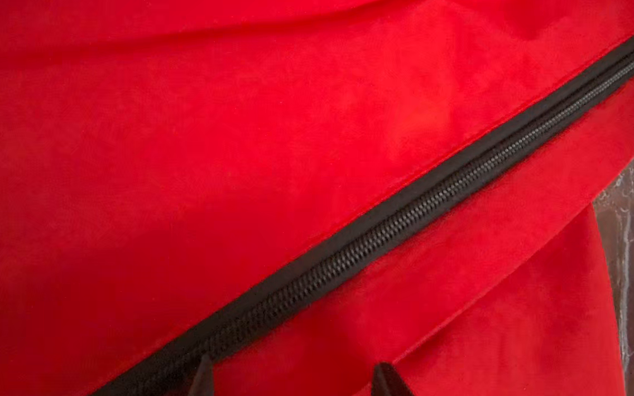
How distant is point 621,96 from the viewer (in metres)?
0.147

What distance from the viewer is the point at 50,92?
92mm

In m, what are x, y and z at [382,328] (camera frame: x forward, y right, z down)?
(0.115, 0.019, 0.035)

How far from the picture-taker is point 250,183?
0.106 meters

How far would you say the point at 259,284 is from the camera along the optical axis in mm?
105

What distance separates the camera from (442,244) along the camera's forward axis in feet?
0.402

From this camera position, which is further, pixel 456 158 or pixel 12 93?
pixel 456 158

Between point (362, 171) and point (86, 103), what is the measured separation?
0.259 feet

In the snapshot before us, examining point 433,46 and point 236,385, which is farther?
point 433,46

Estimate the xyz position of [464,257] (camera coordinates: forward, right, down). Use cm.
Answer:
(12.3, 4.6, 1.7)

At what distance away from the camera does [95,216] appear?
0.095 metres

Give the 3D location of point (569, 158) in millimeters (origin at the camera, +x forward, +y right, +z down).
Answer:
(137, 88, -13)

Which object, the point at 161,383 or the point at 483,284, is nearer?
the point at 161,383

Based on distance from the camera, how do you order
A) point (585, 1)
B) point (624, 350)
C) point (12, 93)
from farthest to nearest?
point (624, 350) > point (585, 1) > point (12, 93)

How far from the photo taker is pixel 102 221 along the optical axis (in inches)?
3.77

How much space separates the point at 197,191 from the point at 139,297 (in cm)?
3.0

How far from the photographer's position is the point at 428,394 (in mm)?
133

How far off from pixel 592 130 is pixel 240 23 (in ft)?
0.424

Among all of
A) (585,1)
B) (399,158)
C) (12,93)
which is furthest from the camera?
(585,1)

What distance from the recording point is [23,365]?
8.8cm

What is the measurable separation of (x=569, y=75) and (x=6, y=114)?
17.7 centimetres

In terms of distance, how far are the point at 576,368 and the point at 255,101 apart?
0.490 feet

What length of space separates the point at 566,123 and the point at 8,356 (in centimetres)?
17.8
